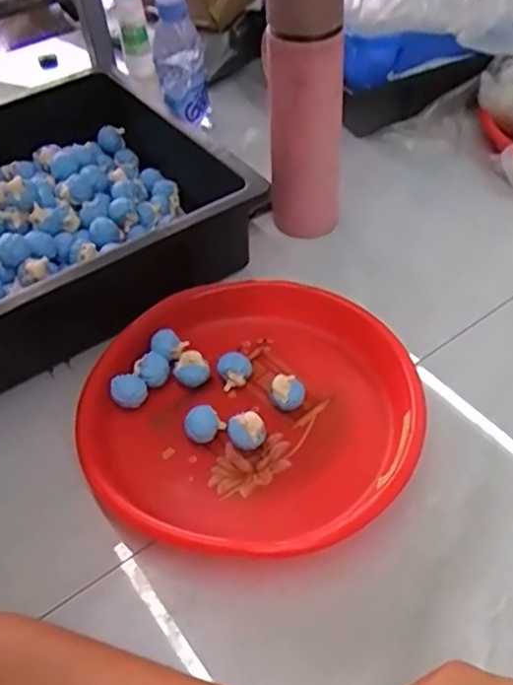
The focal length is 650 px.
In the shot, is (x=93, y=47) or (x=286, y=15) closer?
(x=286, y=15)

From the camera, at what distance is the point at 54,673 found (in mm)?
334

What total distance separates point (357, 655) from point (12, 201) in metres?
0.482

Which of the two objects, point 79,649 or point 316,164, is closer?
point 79,649

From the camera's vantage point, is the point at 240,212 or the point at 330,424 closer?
the point at 330,424

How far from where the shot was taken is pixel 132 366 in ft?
1.736

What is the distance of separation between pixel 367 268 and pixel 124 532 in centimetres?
36.3

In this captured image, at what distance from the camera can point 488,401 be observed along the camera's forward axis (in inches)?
20.07

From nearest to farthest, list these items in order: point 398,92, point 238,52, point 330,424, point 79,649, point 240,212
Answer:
point 79,649, point 330,424, point 240,212, point 398,92, point 238,52

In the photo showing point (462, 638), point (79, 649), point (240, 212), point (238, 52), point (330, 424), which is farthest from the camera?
point (238, 52)

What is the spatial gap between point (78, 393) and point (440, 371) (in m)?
0.291

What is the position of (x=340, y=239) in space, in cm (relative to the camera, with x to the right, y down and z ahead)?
(8.8, -10.8, 68.7)

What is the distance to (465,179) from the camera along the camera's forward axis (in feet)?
2.378

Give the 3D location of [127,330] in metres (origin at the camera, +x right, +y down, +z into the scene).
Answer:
(-0.107, -0.010, 0.544)

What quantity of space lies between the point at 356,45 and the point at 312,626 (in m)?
0.604

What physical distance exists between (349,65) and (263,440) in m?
0.466

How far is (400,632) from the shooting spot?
0.405 m

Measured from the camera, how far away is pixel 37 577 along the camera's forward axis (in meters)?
0.442

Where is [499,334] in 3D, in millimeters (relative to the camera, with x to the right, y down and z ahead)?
(213, -7, 563)

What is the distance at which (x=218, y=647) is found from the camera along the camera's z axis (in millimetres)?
408

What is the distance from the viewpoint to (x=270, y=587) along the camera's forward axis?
1.386 ft

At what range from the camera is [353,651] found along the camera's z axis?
40.2cm

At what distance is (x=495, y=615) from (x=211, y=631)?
0.181 m
